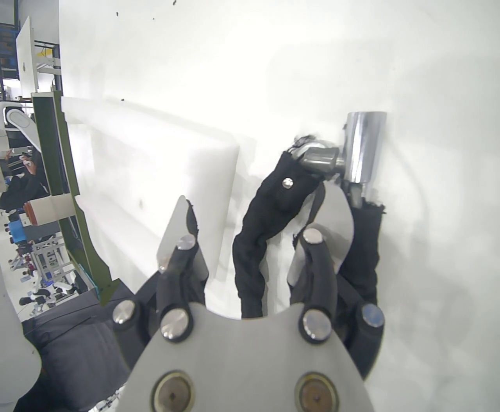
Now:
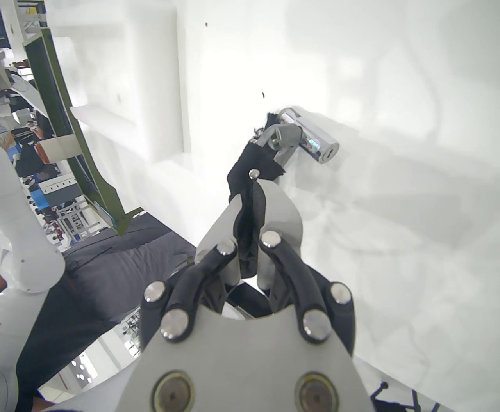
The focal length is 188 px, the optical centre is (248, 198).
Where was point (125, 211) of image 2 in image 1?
[113, 279]
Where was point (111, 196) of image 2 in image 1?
[101, 262]
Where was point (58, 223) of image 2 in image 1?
[31, 257]
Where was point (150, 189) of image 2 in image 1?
hidden
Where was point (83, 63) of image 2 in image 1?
[100, 152]
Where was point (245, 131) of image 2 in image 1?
hidden
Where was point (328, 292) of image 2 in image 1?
on the gripper
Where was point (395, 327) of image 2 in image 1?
out of view
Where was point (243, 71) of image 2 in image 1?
hidden
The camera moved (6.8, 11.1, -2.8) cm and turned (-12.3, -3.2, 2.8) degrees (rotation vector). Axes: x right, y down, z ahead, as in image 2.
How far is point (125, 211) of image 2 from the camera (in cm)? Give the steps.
In image 1: (113, 279)
Lens distortion: too large to triangulate
Depth by eye ≈ 78.9 cm
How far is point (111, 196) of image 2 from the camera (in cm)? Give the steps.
In image 1: (101, 262)
Lens distortion: too large to triangulate
Depth by eye ≈ 68.5 cm
